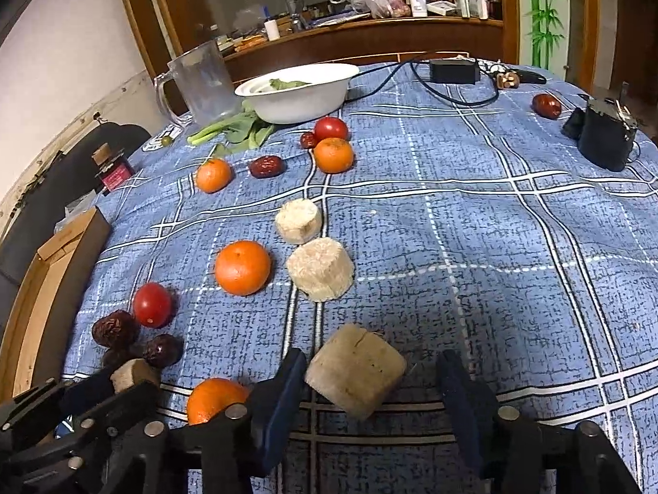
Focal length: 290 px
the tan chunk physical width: 31 mm.
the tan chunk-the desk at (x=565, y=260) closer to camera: The tan chunk.
